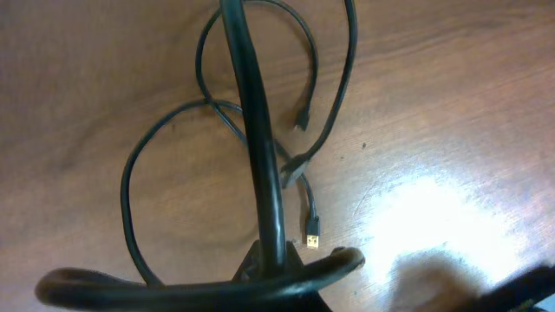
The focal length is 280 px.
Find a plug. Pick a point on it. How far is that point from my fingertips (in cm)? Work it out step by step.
Where the fingertips would meet: at (275, 256), depth ≈ 9.5 cm
Plug: at (313, 222), depth ≈ 30.3 cm
Ahead = object depth - fingertip depth = 30.3 - 9.5 = 20.8 cm
Right of the fingertips ≈ 3.9 cm
Down from the fingertips ≈ 3.7 cm
Total distance = √(ahead² + right² + down²) = √(20.8² + 3.9² + 3.7²) = 21.5 cm
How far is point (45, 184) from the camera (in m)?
0.26
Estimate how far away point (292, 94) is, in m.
0.31
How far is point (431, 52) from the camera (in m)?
0.34
